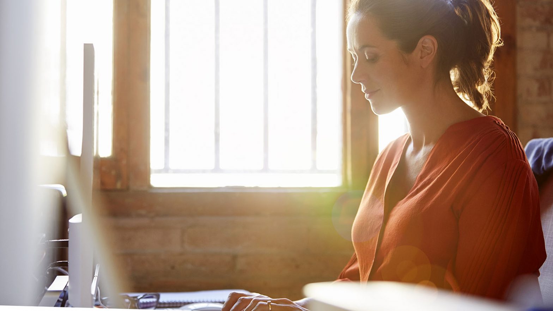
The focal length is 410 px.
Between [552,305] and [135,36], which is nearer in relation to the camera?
[552,305]

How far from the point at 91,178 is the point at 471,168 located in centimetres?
73

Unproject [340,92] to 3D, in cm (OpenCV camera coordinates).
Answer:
(29, -28, 186)

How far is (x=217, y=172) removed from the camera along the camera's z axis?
1896mm

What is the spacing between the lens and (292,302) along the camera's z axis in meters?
0.86

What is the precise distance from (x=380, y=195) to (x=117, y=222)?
1.09 metres

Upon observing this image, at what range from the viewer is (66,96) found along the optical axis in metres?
1.14

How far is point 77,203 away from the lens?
761 mm

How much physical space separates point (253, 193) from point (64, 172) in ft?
3.34

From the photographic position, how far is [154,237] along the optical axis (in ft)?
5.57

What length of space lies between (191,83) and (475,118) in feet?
4.18

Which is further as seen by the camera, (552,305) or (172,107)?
(172,107)

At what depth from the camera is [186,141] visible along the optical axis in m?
1.88

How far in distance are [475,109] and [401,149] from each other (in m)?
0.23

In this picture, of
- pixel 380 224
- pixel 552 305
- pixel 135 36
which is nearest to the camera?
pixel 552 305

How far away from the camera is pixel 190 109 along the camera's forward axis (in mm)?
1874

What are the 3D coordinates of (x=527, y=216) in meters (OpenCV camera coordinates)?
(0.48, 0.12, 0.79)

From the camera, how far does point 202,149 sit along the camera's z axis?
1.89m

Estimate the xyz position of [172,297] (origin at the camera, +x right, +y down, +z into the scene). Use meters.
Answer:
(-0.35, 0.48, 1.41)

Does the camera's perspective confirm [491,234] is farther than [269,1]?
No

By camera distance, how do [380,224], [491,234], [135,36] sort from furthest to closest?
1. [135,36]
2. [380,224]
3. [491,234]

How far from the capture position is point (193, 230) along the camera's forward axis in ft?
5.60

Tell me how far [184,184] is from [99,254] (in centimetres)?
43
